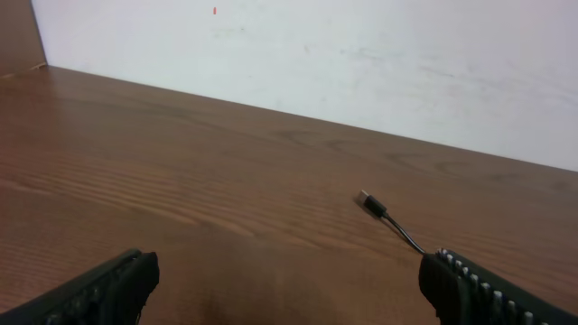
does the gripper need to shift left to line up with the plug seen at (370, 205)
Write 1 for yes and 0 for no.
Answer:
0
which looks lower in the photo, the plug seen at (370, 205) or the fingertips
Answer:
In the photo, the fingertips appear lower than the plug seen at (370, 205).
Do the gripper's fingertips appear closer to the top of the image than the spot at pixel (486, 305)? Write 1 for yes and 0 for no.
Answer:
1.
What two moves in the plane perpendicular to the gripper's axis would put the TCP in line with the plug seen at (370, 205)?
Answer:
It's 105 mm right and 148 mm down in the gripper's frame.
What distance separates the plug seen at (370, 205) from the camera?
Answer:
It's about 386 mm away.
